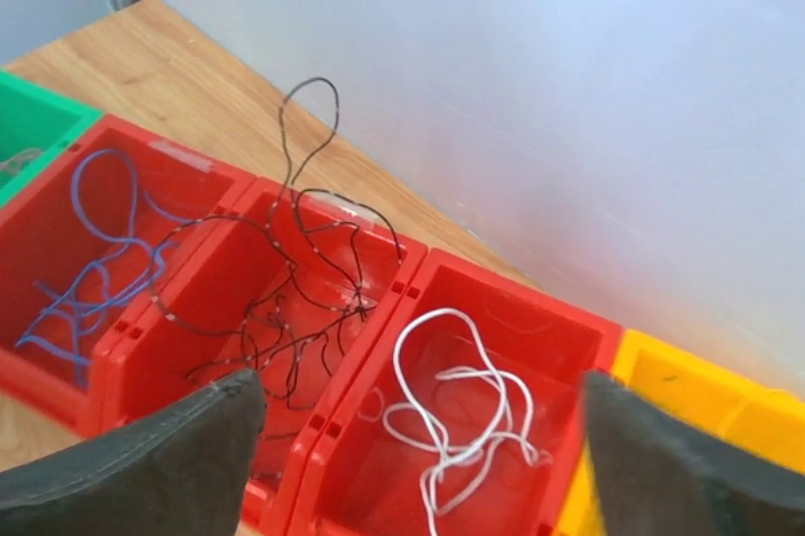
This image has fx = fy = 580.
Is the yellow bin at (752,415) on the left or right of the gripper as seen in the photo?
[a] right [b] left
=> [a]
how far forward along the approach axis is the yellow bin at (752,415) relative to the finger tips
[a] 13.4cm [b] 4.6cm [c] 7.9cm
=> [c]
